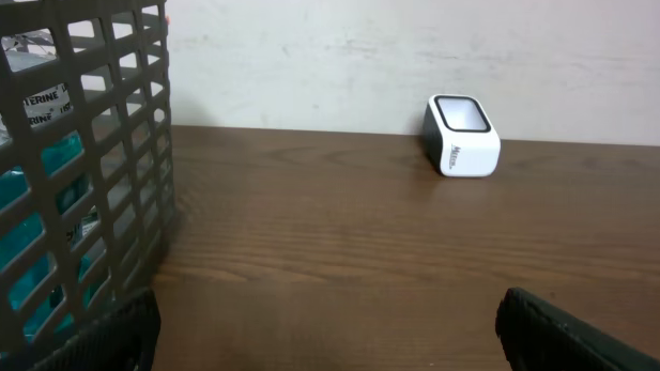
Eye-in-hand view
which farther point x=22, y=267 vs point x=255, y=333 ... point x=255, y=333
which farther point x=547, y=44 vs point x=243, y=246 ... point x=547, y=44
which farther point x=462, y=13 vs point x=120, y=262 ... point x=462, y=13
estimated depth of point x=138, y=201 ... 25.8 centimeters
